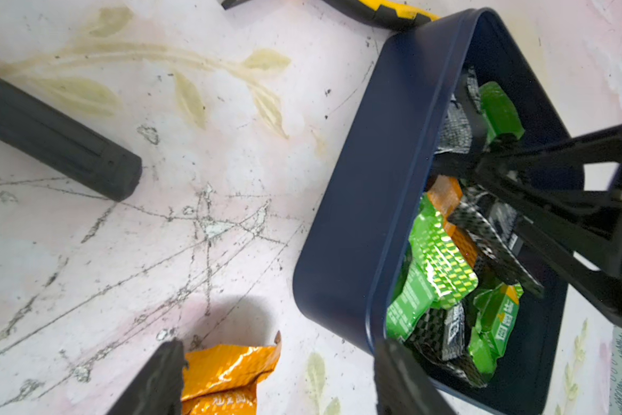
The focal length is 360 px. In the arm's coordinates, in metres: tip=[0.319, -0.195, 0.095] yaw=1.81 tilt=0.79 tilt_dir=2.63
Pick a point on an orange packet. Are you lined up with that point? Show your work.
Orange packet: pixel (224, 372)
Spot straight below the gripper: (180, 291)
Offset right in the image: about 0.014 m
Offset up in the image: about -0.028 m
Image right, in the arm's axes = (cos(yaw), sin(yaw)) = (cos(1.81), sin(1.81)) = (-0.237, 0.972)
Image up, in the arm's axes = (-sin(yaw), cos(yaw)) = (-0.972, -0.237)
Move = offset right * image right + offset up * image up = 0.014 * (-0.237, 0.972) + (-0.028) * (-0.972, -0.237) = (0.024, 0.020) m
Target = tip + move = (0.319, -0.195) + (0.024, 0.020) = (0.343, -0.175) m
Distance to move = sqrt(0.024^2 + 0.020^2) = 0.031 m
Lined up (within 0.02 m)? 0.031 >= 0.02, so no
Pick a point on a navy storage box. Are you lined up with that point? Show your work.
Navy storage box: pixel (352, 254)
Spot straight below the gripper: (180, 291)
Offset right in the image: about 0.071 m
Offset up in the image: about 0.014 m
Image right, in the arm's axes = (cos(yaw), sin(yaw)) = (cos(1.81), sin(1.81)) = (-0.237, 0.972)
Image up, in the arm's axes = (-sin(yaw), cos(yaw)) = (-0.972, -0.237)
Move = offset right * image right + offset up * image up = 0.071 * (-0.237, 0.972) + 0.014 * (-0.972, -0.237) = (-0.030, 0.066) m
Target = tip + move = (0.319, -0.195) + (-0.030, 0.066) = (0.289, -0.129) m
Distance to move = sqrt((-0.030)^2 + 0.066^2) = 0.072 m
Lined up (within 0.02 m)? 0.072 >= 0.02, so no
